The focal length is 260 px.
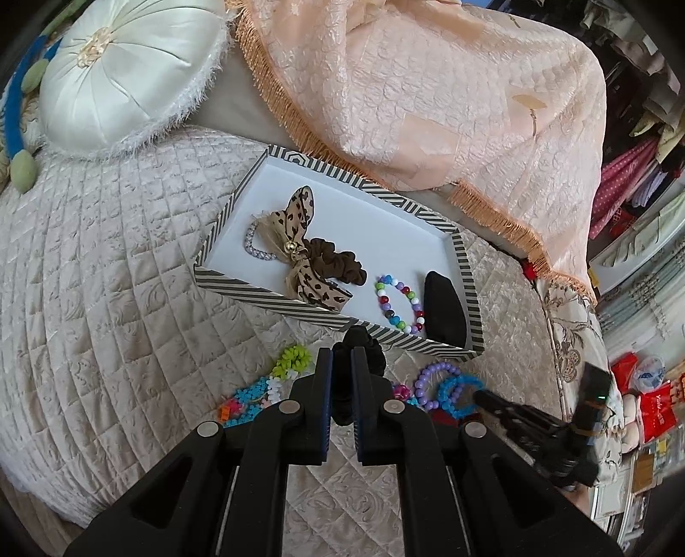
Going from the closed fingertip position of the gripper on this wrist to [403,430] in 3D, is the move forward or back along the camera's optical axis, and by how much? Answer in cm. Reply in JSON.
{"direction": "back", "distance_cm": 6.3}

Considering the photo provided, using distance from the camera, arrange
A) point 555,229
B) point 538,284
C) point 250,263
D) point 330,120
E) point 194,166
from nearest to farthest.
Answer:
point 250,263 → point 194,166 → point 330,120 → point 555,229 → point 538,284

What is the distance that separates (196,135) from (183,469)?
47.7 cm

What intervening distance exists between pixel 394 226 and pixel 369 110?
19.4 cm

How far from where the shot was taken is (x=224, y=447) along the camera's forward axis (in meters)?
0.063

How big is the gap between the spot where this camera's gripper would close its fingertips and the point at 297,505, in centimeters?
14.6

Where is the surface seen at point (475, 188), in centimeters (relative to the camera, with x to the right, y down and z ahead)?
(24.5, -18.3, 41.9)

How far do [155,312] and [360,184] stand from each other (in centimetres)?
31.3

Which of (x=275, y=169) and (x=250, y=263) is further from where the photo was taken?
(x=275, y=169)

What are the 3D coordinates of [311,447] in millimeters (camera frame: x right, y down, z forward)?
(-9, 46, 66)

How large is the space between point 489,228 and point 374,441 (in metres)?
0.541

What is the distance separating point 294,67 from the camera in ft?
0.969

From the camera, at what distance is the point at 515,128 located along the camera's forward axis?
1.091 feet

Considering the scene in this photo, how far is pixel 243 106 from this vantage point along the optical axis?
0.365 meters

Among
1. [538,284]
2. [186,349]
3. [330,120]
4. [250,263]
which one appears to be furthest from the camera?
[538,284]

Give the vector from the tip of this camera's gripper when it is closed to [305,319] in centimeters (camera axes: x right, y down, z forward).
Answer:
(-3.5, -0.5, 11.3)

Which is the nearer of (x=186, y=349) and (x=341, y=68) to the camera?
(x=186, y=349)

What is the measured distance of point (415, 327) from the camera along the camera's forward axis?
11.51 inches

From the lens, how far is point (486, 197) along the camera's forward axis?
1.404ft

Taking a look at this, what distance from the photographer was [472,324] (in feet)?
1.041

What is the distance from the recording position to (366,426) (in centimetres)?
7.3

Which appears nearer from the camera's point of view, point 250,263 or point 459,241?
point 250,263

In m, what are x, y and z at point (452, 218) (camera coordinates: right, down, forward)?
(0.226, -0.142, 0.497)

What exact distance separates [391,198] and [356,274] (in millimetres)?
167

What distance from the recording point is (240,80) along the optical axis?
0.323m

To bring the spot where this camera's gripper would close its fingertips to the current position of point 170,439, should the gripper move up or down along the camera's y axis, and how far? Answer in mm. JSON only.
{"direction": "down", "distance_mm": 81}

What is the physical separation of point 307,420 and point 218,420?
0.141m
